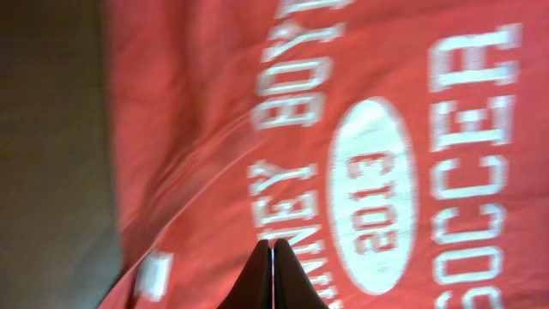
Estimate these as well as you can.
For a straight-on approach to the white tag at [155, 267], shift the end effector nine centimetres left and nine centimetres down.
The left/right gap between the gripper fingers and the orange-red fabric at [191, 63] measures five centimetres left.
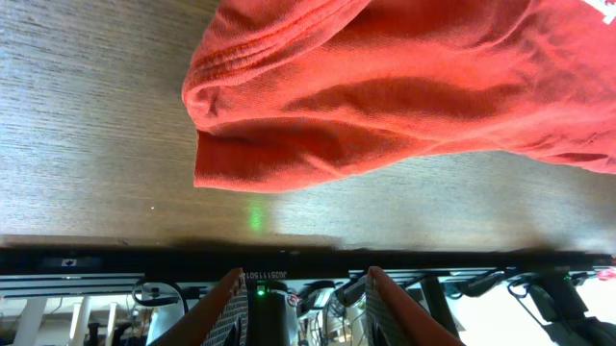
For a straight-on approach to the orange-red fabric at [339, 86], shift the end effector one centimetre right and five centimetres up.
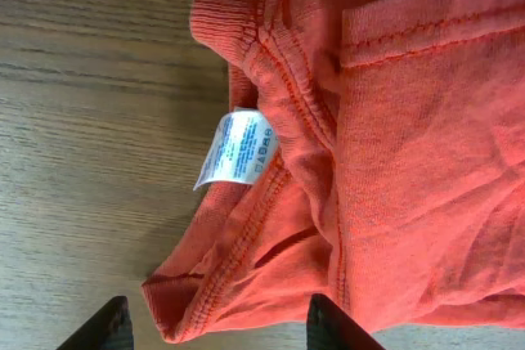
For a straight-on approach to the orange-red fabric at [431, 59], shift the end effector five centimetres right and five centimetres up.
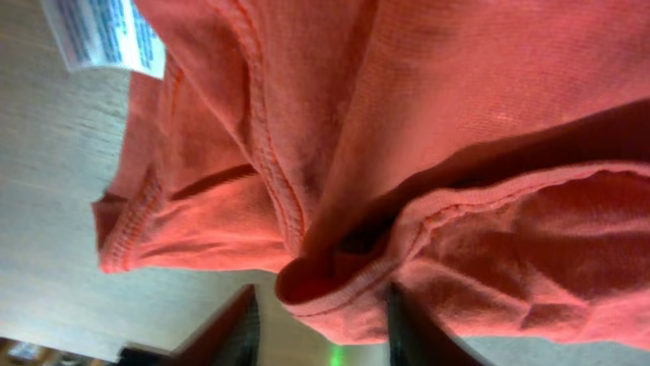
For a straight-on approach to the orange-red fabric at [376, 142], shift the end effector one centimetre right and five centimetres up.
